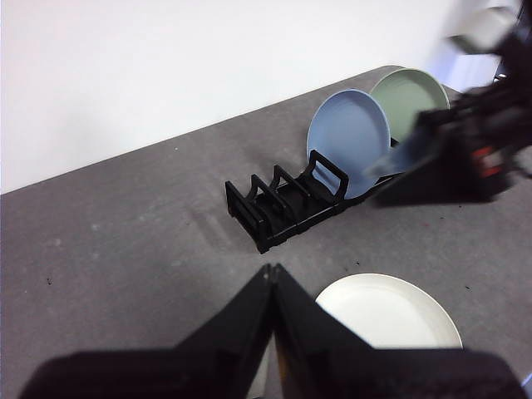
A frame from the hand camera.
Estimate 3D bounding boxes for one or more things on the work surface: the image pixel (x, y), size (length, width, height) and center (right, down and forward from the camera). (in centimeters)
black dish rack: [273, 213], [26.0, 14.2, 7.5], [6.7, -1.6, 69.0] cm

